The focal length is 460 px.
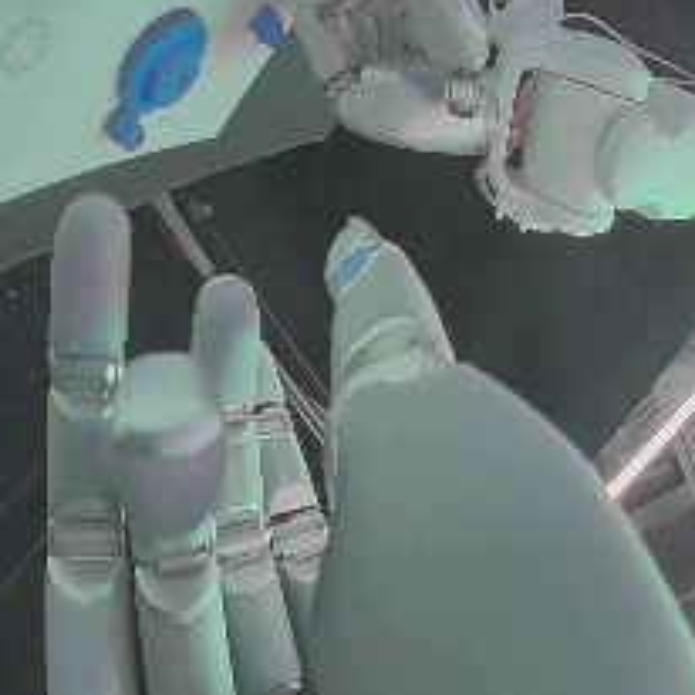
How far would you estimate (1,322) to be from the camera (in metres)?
0.68

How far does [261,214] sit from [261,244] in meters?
0.06

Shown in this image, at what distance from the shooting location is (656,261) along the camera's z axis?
3.841 feet

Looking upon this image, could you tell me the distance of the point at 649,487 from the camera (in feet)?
8.33

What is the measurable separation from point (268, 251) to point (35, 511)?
661mm

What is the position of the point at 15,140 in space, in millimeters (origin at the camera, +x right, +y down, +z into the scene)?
(-177, -93, 201)

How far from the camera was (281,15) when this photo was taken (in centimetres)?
34.4

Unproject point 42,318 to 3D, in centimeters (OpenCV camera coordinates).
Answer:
(-55.8, -5.6, 73.5)

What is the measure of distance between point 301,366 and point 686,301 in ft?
3.98

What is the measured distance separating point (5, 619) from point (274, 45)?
733 millimetres

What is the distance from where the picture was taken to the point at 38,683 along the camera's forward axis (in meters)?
0.54

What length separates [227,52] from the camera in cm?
33.2

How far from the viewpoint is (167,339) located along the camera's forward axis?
0.88 meters

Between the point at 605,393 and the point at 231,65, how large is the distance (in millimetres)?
1303

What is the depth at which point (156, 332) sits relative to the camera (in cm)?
87.4

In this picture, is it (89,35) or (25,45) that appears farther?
(89,35)

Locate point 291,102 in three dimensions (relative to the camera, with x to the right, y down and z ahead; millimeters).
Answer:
(-73, -250, 555)

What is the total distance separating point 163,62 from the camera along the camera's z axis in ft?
0.80

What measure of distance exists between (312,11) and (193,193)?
83.3cm
